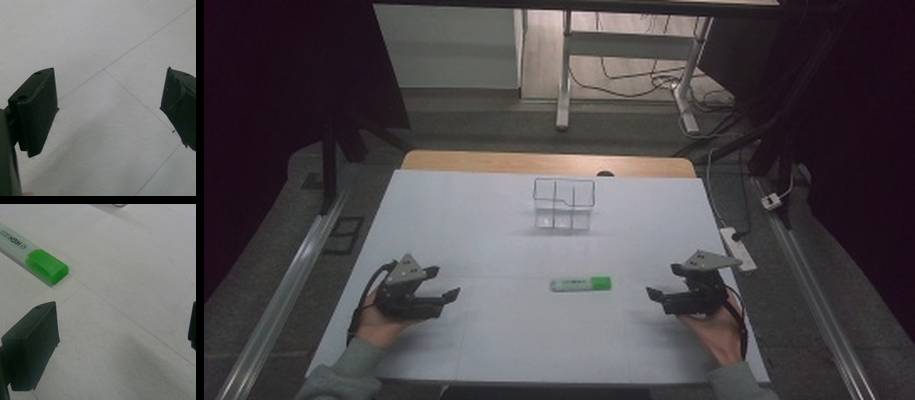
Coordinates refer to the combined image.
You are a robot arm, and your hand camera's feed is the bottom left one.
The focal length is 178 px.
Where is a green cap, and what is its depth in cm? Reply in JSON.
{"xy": [47, 266], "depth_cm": 17.4}
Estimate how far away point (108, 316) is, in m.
0.159
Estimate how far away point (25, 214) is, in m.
0.249
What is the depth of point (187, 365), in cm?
13.7
